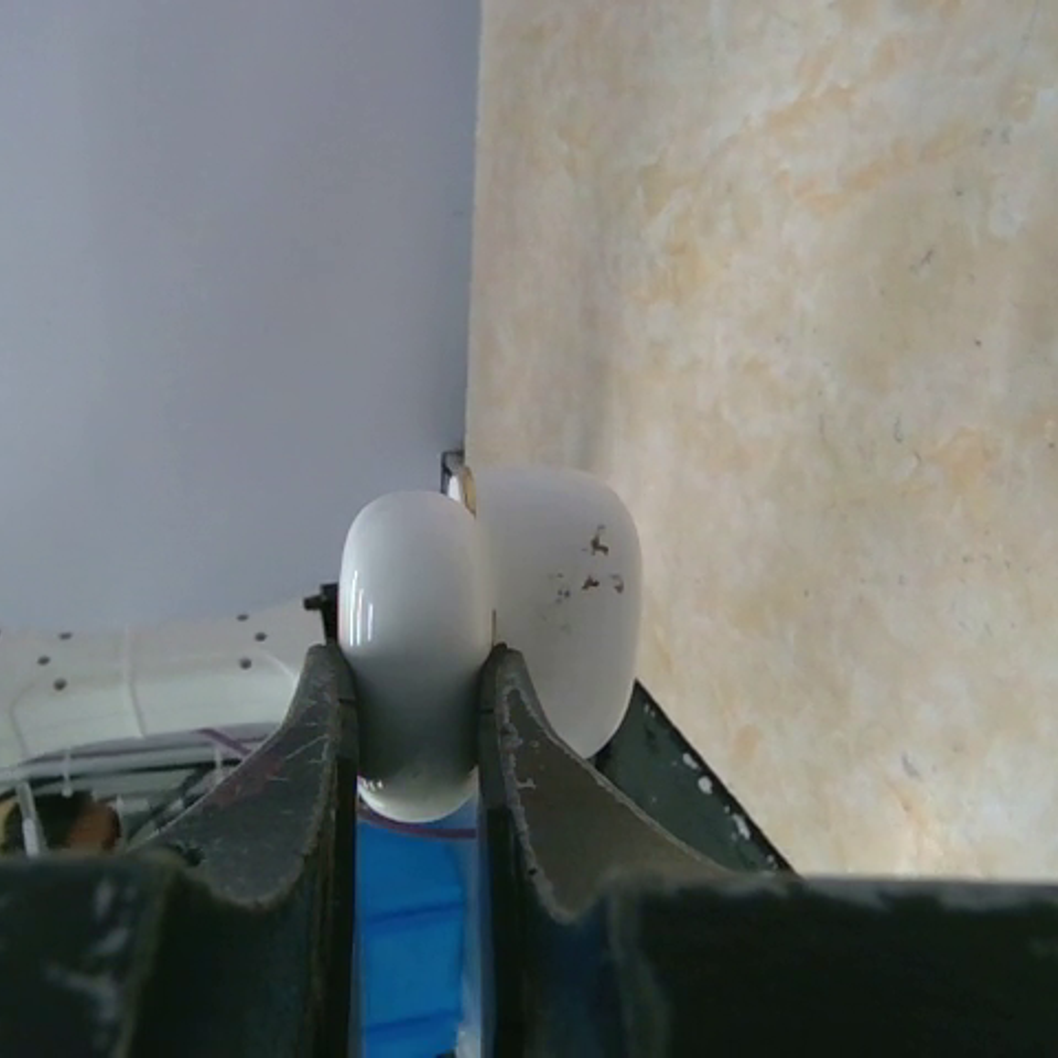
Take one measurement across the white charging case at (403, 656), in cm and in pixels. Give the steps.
Real span ≈ 2.0 cm
Edge pixels: (346, 659), (487, 653)
Apparent span = sqrt((487 - 346)^2 + (659 - 653)^2) = 141 px
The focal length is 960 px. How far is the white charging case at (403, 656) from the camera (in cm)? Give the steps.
Depth = focal length * real span / apparent span = 960 * 2.0 / 141 = 13.6 cm
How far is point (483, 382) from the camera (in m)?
0.750
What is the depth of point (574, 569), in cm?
15.4
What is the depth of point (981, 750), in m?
0.270
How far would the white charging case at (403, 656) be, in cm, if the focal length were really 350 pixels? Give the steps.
Depth = focal length * real span / apparent span = 350 * 2.0 / 141 = 5.0 cm
